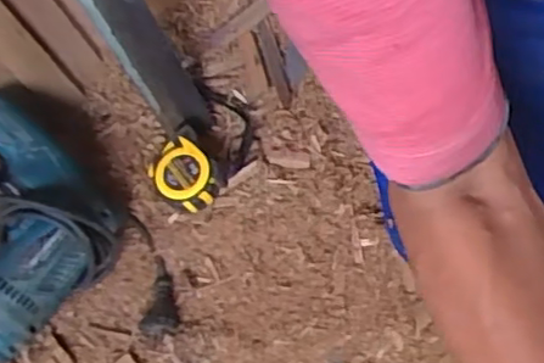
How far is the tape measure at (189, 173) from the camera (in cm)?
73.8
